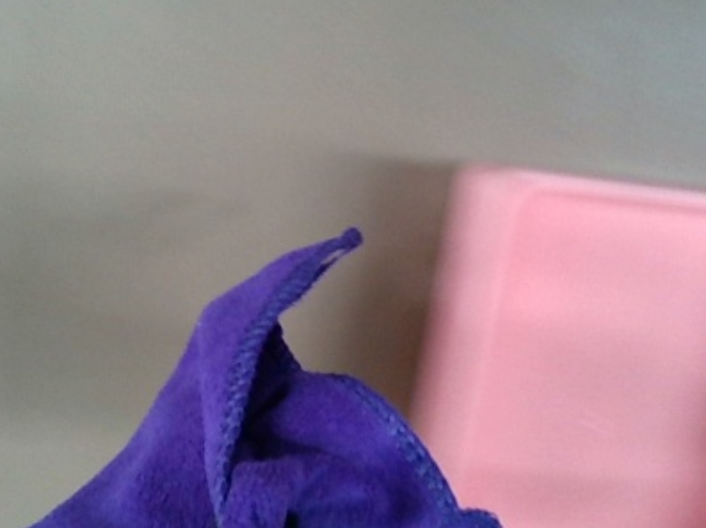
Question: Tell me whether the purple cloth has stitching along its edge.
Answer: Yes, the purple cloth has visible stitching along its edge.

Question: So how far is the cloth at pixel <267, 479> from the pink bin at pixel <657, 409>? Use cm. Format: JSON
Answer: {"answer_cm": 36.2}

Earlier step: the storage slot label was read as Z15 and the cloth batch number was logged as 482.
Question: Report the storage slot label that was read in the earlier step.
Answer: The storage slot label was Z15.

Question: distance camera the pink bin at pixel <657, 409>
Use cm. Format: JSON
Answer: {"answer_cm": 44.2}

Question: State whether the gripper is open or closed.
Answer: It can't be determined, because no gripper fingers are visible in the photo.

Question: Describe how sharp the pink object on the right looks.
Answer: The pink object looks blurry, with soft, smeared edges.

Question: How far into the scene is the spot at pixel <390, 281>, counting from the camera? Use cm. Format: JSON
Answer: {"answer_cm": 40.7}

